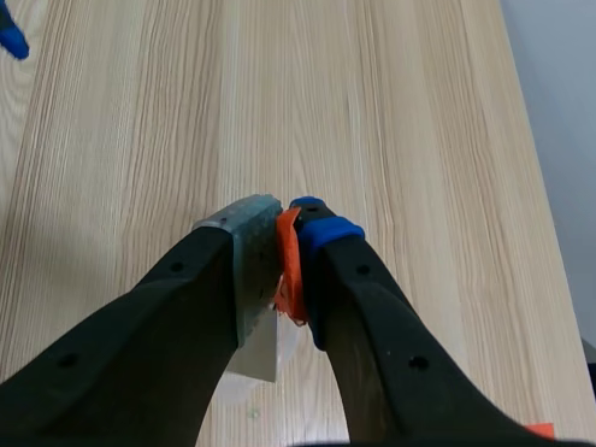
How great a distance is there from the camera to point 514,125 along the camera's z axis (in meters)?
0.590

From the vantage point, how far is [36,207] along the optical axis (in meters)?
0.404

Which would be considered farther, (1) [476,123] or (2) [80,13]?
(1) [476,123]

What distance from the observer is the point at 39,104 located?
1.415 feet

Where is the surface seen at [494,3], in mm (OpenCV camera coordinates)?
(289, -326, 660)

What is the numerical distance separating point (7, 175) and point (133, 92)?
5.19 inches

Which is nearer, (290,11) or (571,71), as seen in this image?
(290,11)

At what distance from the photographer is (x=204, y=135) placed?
0.466 metres

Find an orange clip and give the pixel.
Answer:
[288,268]

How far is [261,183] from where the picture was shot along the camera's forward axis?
0.467m

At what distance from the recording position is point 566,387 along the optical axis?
1.604 feet

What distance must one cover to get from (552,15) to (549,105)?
0.175 metres

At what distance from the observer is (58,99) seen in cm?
43.7

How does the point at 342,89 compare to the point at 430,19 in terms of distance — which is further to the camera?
the point at 430,19

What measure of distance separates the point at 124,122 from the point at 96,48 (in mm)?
84

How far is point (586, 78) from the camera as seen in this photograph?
0.746 m

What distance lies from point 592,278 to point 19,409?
50.01 inches

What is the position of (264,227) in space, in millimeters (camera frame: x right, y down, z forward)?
(-8, 1, 122)
